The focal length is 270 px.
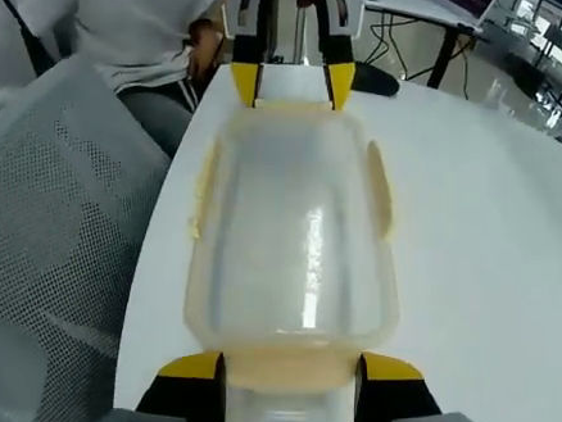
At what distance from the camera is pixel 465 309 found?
201 millimetres

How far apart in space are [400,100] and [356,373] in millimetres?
408

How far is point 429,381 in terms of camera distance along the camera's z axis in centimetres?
16.7

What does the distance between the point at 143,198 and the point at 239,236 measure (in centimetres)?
13.4

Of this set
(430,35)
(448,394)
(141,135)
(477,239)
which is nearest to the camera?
(448,394)

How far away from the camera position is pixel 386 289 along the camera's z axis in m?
0.21

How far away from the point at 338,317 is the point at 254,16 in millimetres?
243

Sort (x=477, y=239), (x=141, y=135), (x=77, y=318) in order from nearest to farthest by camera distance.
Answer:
(x=77, y=318) < (x=477, y=239) < (x=141, y=135)

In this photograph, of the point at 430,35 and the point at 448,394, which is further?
the point at 430,35

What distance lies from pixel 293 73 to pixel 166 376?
438mm

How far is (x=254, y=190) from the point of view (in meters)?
0.25

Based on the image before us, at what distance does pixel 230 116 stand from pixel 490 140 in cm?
42.7

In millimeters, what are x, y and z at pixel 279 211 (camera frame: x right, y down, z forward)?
(-2, 0, 238)

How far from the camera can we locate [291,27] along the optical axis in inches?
63.55

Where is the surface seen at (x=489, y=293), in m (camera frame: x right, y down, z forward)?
(0.216, 0.083, 0.209)

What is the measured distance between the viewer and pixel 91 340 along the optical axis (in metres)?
0.18

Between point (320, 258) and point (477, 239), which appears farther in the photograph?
point (477, 239)

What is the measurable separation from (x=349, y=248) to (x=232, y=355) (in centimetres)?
14.7

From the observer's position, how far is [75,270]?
18.9 centimetres

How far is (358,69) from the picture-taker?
1.235 feet

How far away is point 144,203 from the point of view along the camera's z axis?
27.6 cm

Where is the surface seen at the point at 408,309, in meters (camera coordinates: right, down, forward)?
(0.110, 0.085, 0.204)

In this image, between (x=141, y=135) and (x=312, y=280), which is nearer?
(x=312, y=280)
